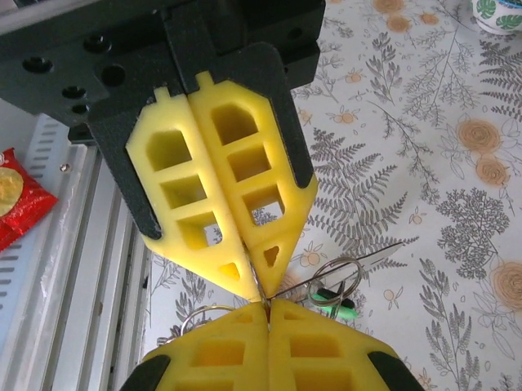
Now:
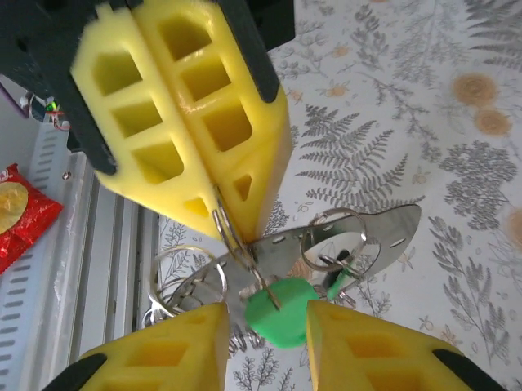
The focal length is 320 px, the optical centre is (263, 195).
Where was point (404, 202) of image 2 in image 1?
[398, 241]
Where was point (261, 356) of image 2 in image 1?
hidden
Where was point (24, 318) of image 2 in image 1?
[6, 310]
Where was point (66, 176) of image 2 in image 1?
[64, 168]
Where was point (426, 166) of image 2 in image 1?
[423, 207]
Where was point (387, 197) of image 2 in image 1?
[382, 233]
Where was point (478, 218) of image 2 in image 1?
[467, 266]
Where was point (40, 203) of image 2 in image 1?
[34, 194]
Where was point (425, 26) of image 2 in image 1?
[439, 64]
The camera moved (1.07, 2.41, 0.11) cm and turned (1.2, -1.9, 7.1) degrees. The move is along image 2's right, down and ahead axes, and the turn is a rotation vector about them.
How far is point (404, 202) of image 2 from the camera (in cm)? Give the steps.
In image 1: (398, 241)
Lens distortion: small
Without the rotation = (398, 241) rotated by (-1.2, 1.9, -7.1) degrees = (416, 231)
Shift in y = 231 - 202 = 29 px
Pixels from centre = 231 - 195 = 36 px
Depth = (focal length × move down - pixels from centre × move ahead) / shift = (320 × 2.41 - 36 × 0.11) / 29 = (771.2 - 3.96) / 29 = 767.24 / 29 = 26.5 cm
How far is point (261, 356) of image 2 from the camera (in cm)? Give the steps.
In image 1: hidden, so can't triangulate
Depth ≈ 23.8 cm
